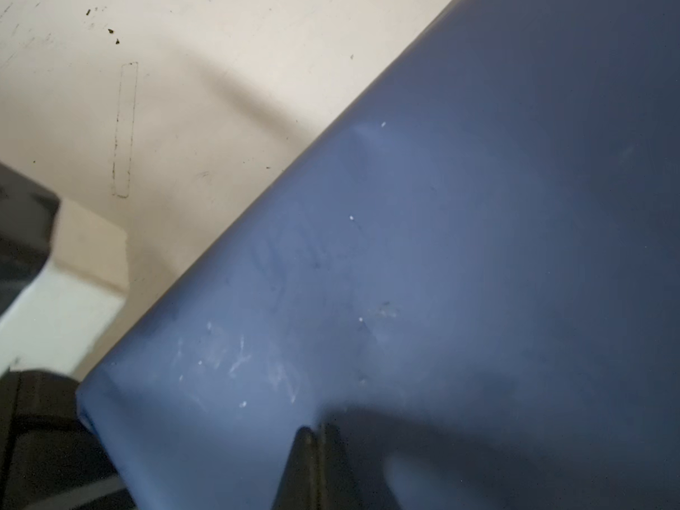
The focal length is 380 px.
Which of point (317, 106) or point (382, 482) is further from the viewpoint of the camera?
point (317, 106)

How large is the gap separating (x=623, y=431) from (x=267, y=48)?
0.744 feet

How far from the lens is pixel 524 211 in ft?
0.34

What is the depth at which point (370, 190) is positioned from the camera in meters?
0.12

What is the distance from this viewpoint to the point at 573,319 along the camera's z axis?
0.313ft

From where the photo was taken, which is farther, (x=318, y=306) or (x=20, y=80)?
(x=20, y=80)

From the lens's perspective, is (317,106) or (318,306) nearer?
(318,306)

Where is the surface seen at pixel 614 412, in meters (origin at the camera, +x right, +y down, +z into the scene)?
(0.062, 0.033, 0.091)

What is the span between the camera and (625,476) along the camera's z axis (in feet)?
0.29

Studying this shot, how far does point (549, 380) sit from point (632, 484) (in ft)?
0.08

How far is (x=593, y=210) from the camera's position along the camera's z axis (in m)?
0.10

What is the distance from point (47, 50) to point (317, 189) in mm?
272

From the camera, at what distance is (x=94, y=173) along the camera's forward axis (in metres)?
0.22

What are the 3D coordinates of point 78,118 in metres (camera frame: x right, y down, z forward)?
(-0.173, -0.084, 0.232)

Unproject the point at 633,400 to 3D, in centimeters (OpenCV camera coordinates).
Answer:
(6.6, 3.0, 9.1)

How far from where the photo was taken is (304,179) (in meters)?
0.12

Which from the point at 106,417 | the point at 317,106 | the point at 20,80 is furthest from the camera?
the point at 20,80

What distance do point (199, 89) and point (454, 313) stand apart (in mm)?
200

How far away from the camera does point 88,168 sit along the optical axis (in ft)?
0.73

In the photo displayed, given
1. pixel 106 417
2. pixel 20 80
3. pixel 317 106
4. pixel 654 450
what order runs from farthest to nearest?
pixel 20 80, pixel 317 106, pixel 106 417, pixel 654 450

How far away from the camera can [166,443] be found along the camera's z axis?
0.10 meters

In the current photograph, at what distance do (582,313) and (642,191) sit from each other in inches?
1.32

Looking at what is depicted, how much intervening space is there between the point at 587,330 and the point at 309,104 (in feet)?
0.54
